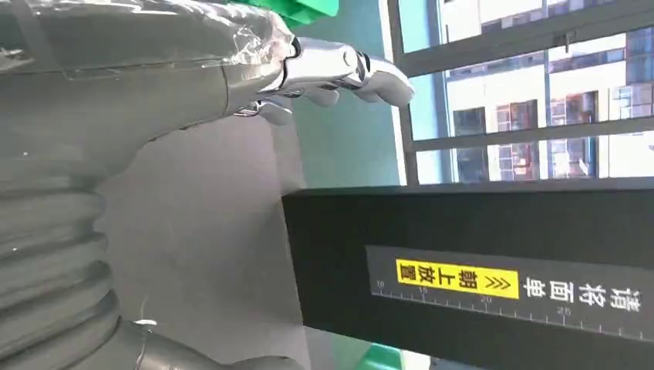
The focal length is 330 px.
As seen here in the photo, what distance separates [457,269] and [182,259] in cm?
21.1

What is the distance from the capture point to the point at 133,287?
215 mm

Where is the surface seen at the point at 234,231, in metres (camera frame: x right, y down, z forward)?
(-0.087, 0.040, 0.292)

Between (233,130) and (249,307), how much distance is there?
0.162 m

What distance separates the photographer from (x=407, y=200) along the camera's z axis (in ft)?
0.883

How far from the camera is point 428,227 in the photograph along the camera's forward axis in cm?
26.3

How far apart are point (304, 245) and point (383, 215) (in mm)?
100

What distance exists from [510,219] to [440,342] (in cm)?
12.4

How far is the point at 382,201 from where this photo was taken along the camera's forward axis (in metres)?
0.282

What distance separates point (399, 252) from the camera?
0.923 ft

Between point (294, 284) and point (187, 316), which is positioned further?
point (294, 284)

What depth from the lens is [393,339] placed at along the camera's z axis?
0.302 m

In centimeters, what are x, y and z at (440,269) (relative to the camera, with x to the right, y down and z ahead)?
(8.7, 6.6, 26.4)

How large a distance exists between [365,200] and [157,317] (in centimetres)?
18.2

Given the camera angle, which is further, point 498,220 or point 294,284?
point 294,284

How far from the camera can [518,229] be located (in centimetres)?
22.8

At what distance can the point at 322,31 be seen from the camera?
0.439 metres

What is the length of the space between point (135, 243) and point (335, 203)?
0.163 meters

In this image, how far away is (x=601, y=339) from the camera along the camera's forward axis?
214 mm

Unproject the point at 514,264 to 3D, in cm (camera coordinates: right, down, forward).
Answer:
(13.0, 5.5, 23.3)

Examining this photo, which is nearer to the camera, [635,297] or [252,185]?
[635,297]
